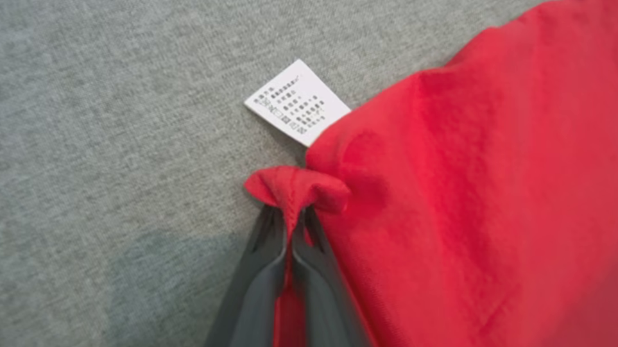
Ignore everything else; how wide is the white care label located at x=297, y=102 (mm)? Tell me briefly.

The white care label located at x=297, y=102 has a width of 24 millimeters.

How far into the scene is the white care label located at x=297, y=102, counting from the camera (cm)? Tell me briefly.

The range from the camera to the white care label located at x=297, y=102 is 10 centimeters.

